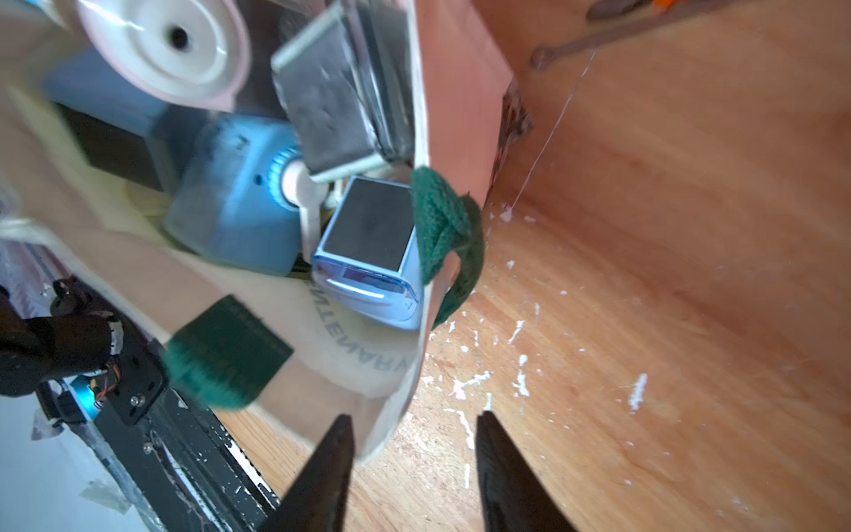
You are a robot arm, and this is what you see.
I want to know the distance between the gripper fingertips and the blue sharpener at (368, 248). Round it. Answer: 8cm
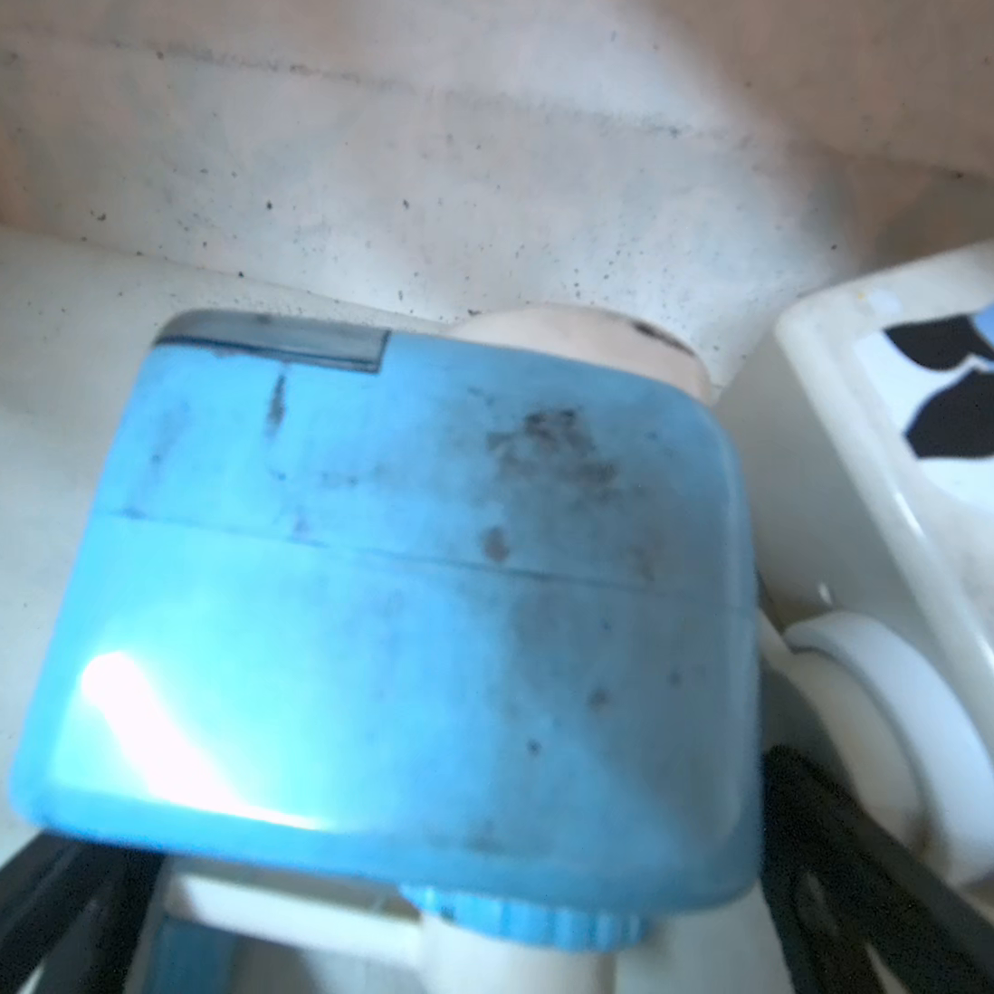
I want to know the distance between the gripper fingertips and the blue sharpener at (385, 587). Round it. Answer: 4cm
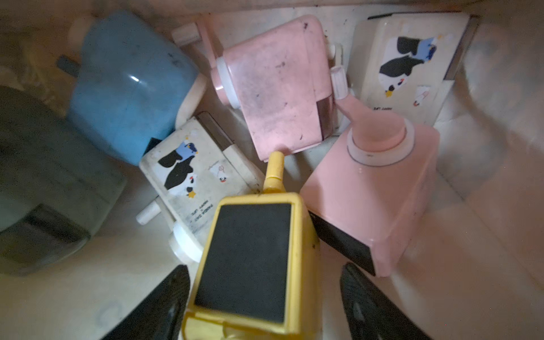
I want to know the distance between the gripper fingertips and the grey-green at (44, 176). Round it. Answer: 12cm
